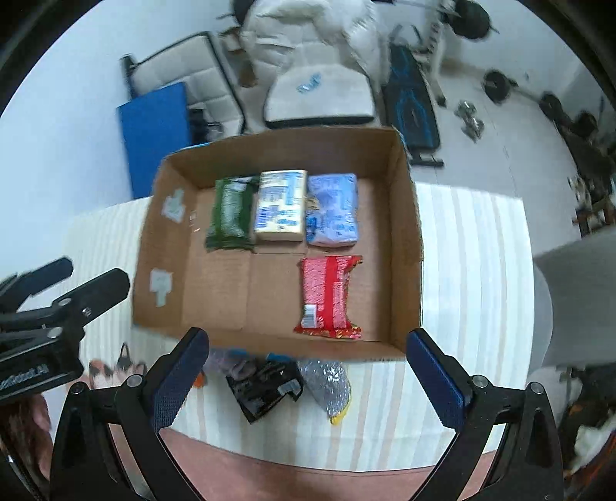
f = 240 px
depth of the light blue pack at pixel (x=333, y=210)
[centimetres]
Roughly 28.7 cm.

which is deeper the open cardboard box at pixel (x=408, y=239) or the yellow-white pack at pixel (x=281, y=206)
The yellow-white pack is deeper.

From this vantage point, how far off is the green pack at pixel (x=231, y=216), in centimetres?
The camera is 30.2 cm from the green pack at pixel (x=231, y=216).

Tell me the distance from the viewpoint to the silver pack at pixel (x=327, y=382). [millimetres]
It's about 276 mm away.

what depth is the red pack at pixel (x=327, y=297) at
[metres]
Estimated at 0.274 m.

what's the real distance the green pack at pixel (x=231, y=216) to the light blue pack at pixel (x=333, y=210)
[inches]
About 5.3 in, straight-line.

